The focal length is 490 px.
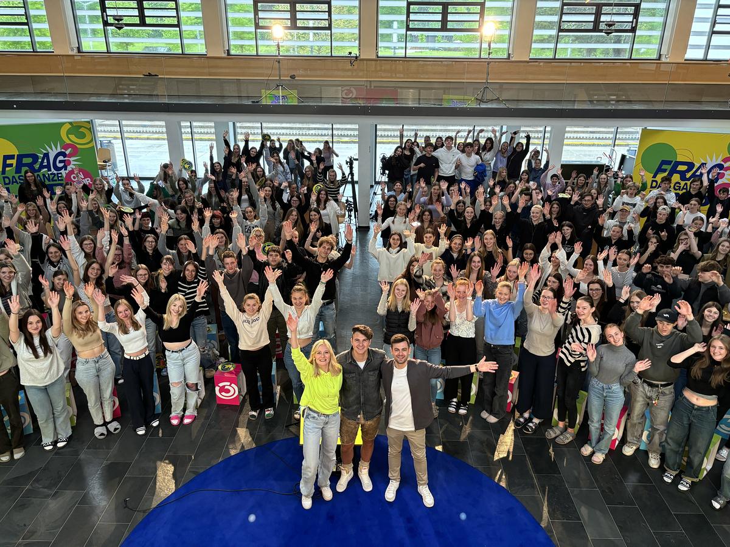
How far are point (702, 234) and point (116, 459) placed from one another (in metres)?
8.62

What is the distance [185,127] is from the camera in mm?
17266

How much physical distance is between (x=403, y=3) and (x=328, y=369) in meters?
14.9

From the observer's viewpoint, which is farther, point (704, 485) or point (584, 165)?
point (584, 165)

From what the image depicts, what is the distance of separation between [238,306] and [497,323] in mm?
3064

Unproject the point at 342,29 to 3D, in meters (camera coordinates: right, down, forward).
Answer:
(-0.72, -7.90, 15.98)

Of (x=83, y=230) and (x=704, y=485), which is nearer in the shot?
(x=704, y=485)

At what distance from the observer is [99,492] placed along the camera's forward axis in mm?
4730

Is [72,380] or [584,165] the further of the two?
[584,165]

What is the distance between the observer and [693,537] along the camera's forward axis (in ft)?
14.1

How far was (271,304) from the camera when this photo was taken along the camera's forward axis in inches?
214

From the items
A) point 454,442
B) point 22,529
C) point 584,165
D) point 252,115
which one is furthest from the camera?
point 584,165

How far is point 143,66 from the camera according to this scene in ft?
43.7

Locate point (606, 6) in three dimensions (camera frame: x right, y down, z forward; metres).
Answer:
(7.67, -8.48, 15.66)

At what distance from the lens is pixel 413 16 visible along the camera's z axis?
1581cm

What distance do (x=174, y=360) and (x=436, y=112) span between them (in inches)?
352

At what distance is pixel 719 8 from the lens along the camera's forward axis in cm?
1525

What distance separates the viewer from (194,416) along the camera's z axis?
18.9 ft

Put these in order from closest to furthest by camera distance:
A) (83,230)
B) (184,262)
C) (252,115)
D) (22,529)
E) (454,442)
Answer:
1. (22,529)
2. (454,442)
3. (184,262)
4. (83,230)
5. (252,115)

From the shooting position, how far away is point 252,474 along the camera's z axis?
4980 mm

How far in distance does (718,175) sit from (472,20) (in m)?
8.79

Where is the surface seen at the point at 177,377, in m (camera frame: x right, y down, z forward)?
(-2.07, 1.14, 5.44)

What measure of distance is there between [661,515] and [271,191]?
725 cm
